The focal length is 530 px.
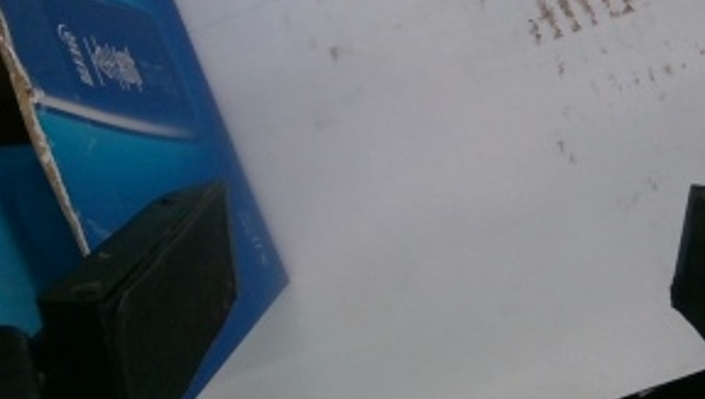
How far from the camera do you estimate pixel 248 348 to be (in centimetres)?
33.8

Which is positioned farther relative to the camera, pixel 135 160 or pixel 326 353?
pixel 326 353

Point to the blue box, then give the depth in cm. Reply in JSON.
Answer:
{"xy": [111, 62], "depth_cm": 21.0}

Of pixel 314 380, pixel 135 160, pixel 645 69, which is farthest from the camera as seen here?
pixel 314 380

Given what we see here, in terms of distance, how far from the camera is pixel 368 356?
13.10 inches

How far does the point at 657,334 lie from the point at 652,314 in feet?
0.043

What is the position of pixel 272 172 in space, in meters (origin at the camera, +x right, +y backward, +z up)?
(-0.046, -0.321, 0.016)

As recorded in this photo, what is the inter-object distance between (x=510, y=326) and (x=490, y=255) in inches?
1.83

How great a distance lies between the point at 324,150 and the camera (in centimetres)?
31.6

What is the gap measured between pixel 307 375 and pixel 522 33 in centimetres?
24.4

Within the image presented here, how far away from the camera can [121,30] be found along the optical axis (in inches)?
8.95

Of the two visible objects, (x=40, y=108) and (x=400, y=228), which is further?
(x=400, y=228)

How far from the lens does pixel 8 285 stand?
166 mm

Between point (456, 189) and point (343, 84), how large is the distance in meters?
0.091

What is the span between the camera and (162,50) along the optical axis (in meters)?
0.265

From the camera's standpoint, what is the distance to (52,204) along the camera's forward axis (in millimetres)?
188

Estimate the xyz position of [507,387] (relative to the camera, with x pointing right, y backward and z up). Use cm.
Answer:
(9.7, -32.8, -11.7)

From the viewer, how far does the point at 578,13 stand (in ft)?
0.959
